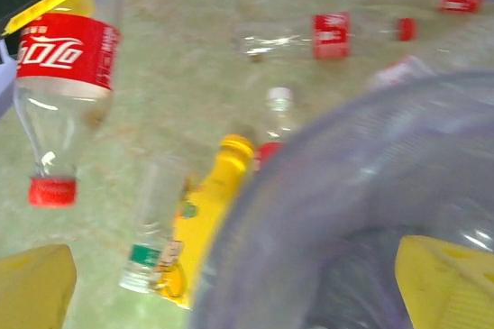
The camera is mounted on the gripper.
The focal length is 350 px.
nearer of the yellow bottle seen at (x=208, y=202) and the red cap seen at (x=48, y=191) ... The red cap
